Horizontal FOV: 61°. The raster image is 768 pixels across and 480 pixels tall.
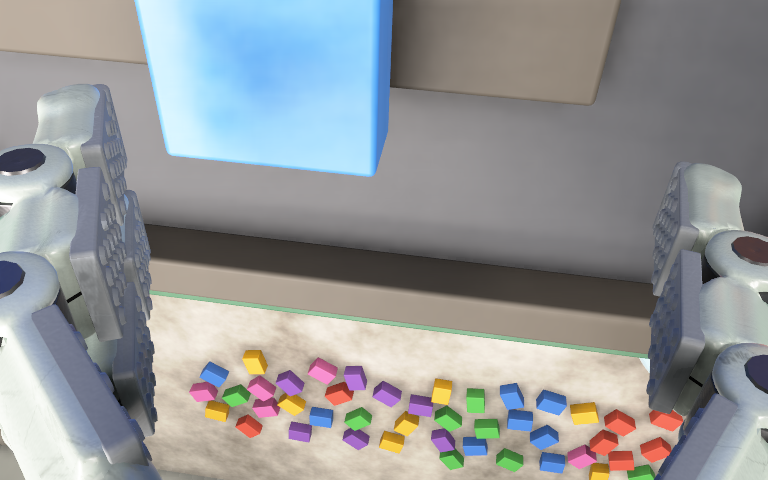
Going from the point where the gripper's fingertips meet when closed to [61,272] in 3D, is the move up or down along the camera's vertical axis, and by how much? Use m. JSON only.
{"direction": "down", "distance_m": 0.017}

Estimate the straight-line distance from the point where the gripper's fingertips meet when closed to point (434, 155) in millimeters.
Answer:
83

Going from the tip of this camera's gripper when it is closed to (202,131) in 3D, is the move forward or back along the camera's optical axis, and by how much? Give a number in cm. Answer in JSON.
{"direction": "forward", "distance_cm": 3.0}

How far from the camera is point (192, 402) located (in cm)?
167.4

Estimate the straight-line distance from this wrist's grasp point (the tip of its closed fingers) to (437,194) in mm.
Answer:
92

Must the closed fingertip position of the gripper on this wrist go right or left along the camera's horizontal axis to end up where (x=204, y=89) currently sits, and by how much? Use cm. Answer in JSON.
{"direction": "left", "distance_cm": 4.9}

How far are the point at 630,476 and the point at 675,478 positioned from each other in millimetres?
1663

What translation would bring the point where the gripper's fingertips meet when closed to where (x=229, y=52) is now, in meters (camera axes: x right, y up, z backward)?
(-0.041, 0.034, -0.014)

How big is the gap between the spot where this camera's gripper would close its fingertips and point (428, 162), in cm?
8.5

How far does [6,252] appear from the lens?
8.9cm

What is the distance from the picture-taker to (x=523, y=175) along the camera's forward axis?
225 millimetres

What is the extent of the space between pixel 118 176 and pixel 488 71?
0.359ft

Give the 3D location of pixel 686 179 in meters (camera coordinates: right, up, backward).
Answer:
(0.063, 0.013, -0.134)

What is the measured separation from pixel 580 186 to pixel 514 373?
1.26 m

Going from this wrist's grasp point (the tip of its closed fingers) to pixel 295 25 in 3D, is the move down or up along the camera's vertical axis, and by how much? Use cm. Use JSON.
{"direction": "up", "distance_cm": 3.8}

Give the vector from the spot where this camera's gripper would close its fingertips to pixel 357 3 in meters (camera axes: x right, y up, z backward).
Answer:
(-0.009, 0.041, -0.002)

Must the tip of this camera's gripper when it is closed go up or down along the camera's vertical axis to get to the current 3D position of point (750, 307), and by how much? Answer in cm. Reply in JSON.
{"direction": "down", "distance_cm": 2.3}

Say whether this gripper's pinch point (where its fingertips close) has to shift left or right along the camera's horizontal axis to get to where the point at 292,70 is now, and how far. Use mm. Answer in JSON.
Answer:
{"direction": "left", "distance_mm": 26}

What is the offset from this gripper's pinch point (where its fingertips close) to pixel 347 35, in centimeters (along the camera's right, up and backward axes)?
(-1.2, 3.6, -0.7)

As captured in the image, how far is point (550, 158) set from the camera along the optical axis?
219 millimetres
